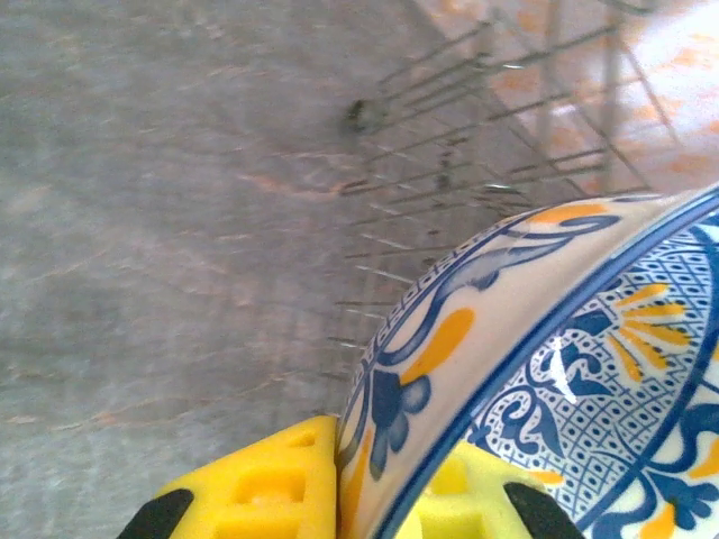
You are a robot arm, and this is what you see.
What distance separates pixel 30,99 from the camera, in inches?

It's about 10.6 in away.

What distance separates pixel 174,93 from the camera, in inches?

It's about 12.9 in away.

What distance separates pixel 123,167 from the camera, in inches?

It's about 11.9 in away.

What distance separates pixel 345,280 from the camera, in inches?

It's about 16.7 in away.

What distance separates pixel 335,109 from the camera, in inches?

It's about 16.8 in away.

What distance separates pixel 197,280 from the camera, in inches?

It's about 13.0 in away.

